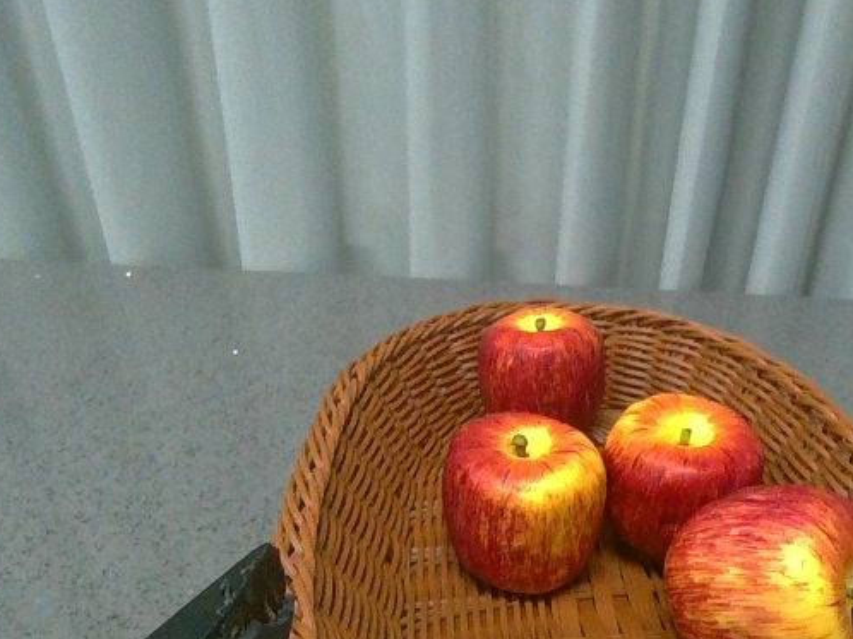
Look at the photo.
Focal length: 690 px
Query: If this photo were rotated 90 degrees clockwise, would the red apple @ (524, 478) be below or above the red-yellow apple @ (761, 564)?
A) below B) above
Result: B
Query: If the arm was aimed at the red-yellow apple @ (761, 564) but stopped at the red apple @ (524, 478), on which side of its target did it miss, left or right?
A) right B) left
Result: B
